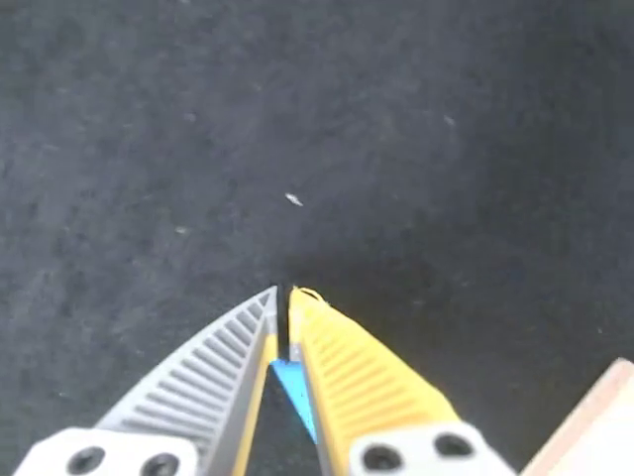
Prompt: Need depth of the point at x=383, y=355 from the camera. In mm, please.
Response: Approx. 100 millimeters.

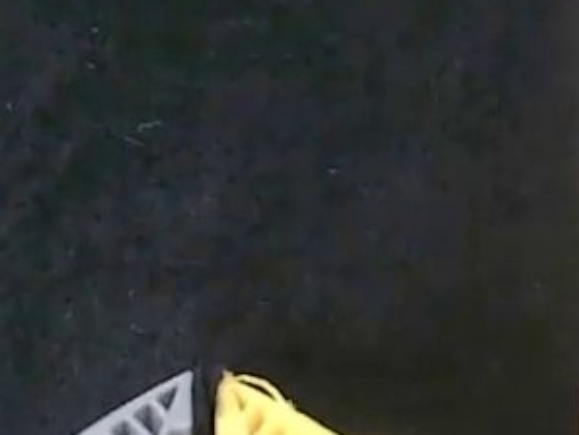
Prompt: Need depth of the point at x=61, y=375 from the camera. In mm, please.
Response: Approx. 136 millimeters.

